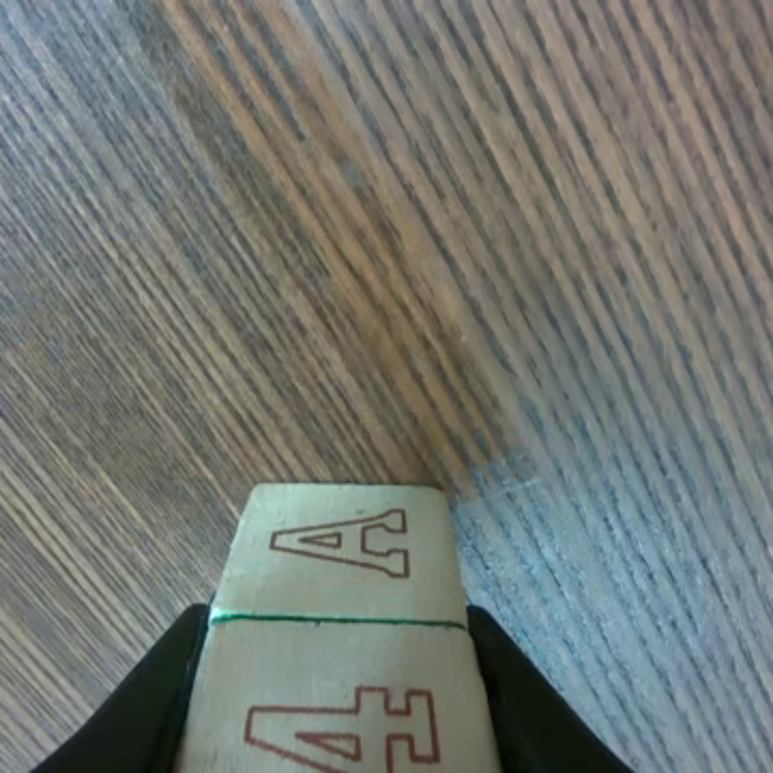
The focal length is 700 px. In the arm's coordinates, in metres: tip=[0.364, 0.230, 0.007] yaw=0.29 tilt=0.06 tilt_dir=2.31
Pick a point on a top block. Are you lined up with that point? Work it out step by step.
Top block: at (342, 548)
Where the gripper would land: (341, 560)
Gap right in the image ≈ 0.001 m
Gap up in the image ≈ 0.013 m
Image right, in the arm's axes = (cos(yaw), sin(yaw)) = (cos(0.29), sin(0.29)) = (0.958, 0.286)
Image up, in the arm's axes = (-sin(yaw), cos(yaw)) = (-0.286, 0.958)
Move = gap right · image right + gap up · image up = 0.001 · (0.958, 0.286) + 0.013 · (-0.286, 0.958) = (-0.003, 0.013) m
Target = tip + move = (0.364, 0.230) + (-0.003, 0.013) = (0.361, 0.243) m
Length of the move = √((-0.003)² + 0.013²) = 0.013 m
Lined up (within 0.02 m)? 0.013 < 0.02, so yes
